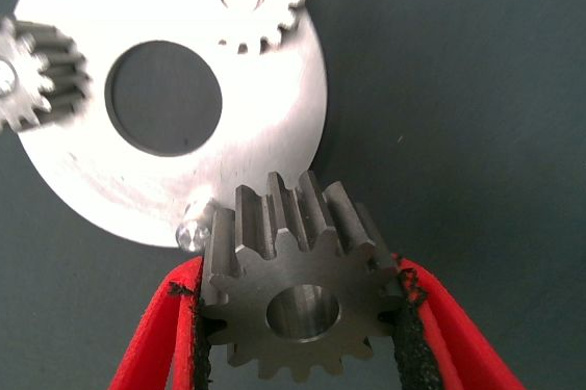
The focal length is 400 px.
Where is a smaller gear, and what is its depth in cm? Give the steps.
Pixel: (17, 75)
Endpoints: (0, 131), (20, 21)
Size in pixels = √((20 − 0)² + (131 − 21)²) = 112 px
True size ≈ 4.0 cm
Distance from the camera = focal length × true size ÷ size in pixels = 400 × 4.0 ÷ 112 = 14.3 cm
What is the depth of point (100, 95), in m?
0.169
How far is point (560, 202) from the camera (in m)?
0.181
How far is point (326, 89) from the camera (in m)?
0.165
